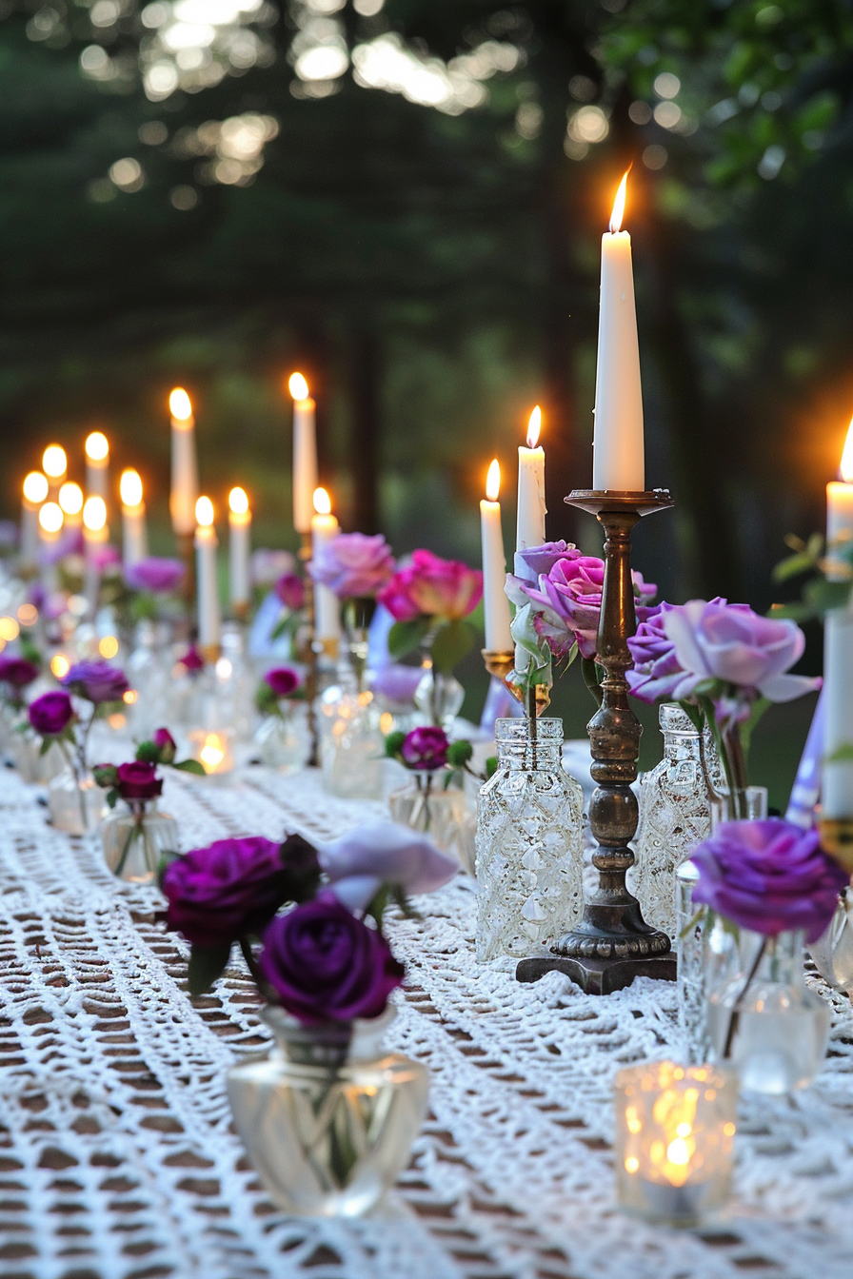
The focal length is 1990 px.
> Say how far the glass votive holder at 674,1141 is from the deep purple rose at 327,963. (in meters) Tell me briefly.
It's about 0.16 metres.
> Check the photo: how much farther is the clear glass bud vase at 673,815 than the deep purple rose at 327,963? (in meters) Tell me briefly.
The clear glass bud vase at 673,815 sits 0.30 metres further back.
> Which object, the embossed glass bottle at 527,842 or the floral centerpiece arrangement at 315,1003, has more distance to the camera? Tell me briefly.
The embossed glass bottle lies farther out.
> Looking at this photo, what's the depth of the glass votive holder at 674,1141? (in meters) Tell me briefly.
Roughly 0.80 metres from the viewpoint.
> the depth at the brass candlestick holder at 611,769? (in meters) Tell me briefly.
The camera is 1.05 metres from the brass candlestick holder at 611,769.
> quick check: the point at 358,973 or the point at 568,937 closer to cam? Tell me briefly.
the point at 358,973
